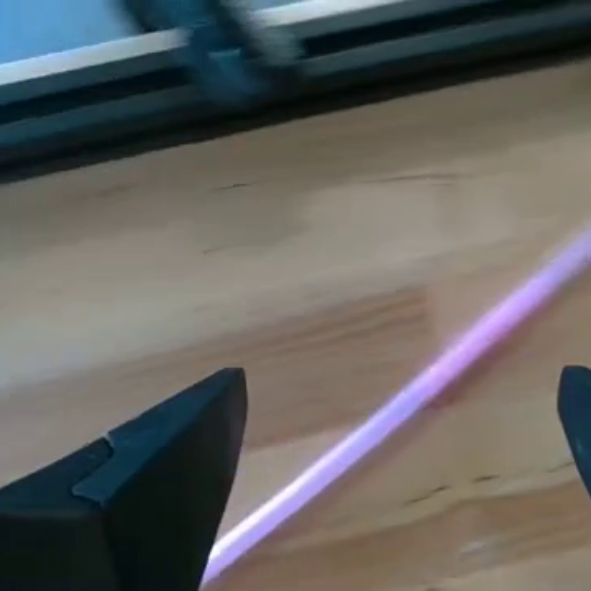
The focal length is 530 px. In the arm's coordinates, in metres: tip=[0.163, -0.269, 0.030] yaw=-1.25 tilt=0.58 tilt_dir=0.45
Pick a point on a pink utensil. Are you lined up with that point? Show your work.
Pink utensil: at (475, 339)
Where the gripper would land: (407, 394)
Gap right in the image ≈ 0.020 m
Gap up in the image ≈ 0.016 m
Image right, in the arm's axes = (cos(yaw), sin(yaw)) = (cos(-1.25), sin(-1.25)) = (0.315, -0.949)
Image up, in the arm's axes = (-sin(yaw), cos(yaw)) = (0.949, 0.315)
Move = gap right × image right + gap up × image up = 0.020 × (0.315, -0.949) + 0.016 × (0.949, 0.315) = (0.021, -0.014) m
Goal = tip + move = (0.163, -0.269) + (0.021, -0.014) = (0.184, -0.283) m
Distance to move = √(0.021² + (-0.014)²) = 0.025 m
Lined up (within 0.02 m)? 0.025 ≥ 0.02, so no
